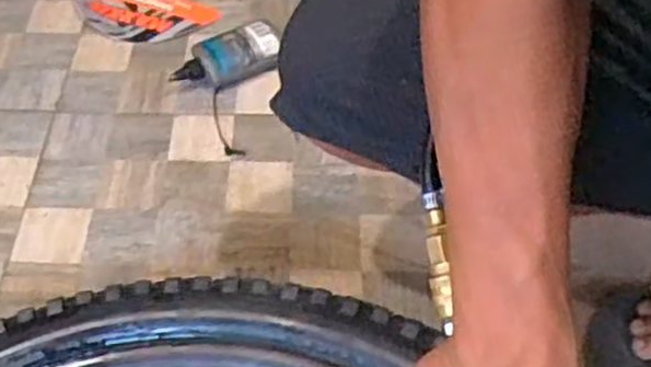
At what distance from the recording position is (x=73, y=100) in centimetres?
86.3

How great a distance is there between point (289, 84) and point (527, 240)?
0.20 m

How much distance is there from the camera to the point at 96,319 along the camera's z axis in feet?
1.94

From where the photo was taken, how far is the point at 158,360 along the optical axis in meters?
0.59

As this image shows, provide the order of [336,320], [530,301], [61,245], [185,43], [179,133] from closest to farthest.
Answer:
1. [530,301]
2. [336,320]
3. [61,245]
4. [179,133]
5. [185,43]

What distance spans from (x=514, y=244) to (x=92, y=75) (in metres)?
0.64

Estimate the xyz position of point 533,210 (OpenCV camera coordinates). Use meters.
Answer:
(0.097, 0.013, 0.385)

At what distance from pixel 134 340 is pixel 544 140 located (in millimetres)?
352

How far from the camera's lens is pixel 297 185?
0.79 metres

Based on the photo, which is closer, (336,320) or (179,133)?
(336,320)

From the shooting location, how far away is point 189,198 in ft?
2.55

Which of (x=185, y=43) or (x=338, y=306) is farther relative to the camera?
(x=185, y=43)

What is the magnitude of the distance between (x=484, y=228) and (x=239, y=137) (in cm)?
48.0

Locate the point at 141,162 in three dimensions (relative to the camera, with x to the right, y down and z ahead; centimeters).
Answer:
(-19.2, -2.2, 80.8)

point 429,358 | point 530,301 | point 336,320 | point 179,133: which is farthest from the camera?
point 179,133

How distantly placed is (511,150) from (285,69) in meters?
0.19

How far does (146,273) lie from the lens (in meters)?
0.72

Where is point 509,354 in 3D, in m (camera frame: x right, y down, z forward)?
(0.088, 0.083, 0.395)

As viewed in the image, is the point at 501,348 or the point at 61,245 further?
the point at 61,245

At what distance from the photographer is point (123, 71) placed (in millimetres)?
895

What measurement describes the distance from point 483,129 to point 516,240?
0.180ft

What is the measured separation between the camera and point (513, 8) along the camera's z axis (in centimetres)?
36.7

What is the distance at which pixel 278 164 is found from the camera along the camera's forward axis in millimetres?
811
